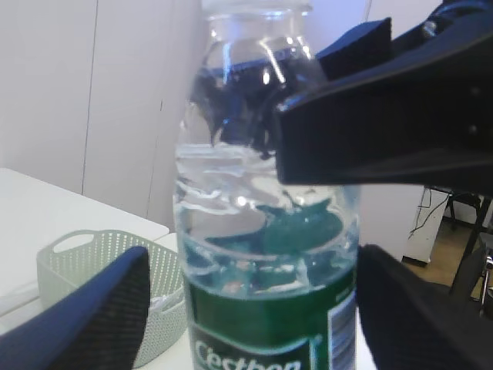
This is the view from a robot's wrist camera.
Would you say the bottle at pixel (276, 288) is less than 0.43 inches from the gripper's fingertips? nope
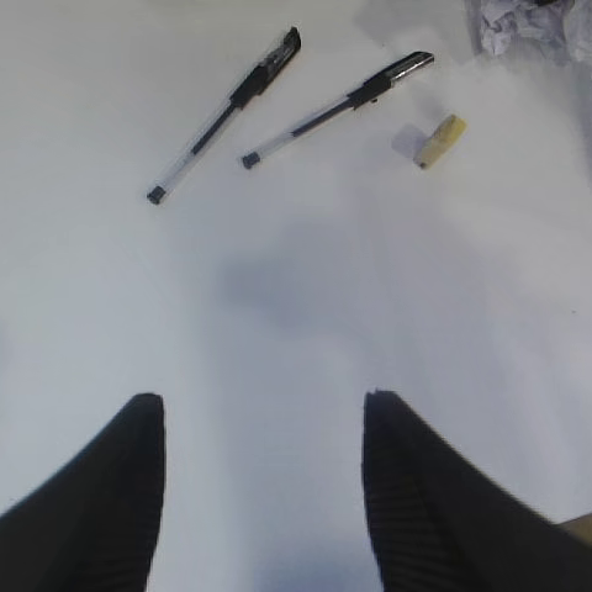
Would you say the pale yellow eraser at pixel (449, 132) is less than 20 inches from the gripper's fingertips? yep
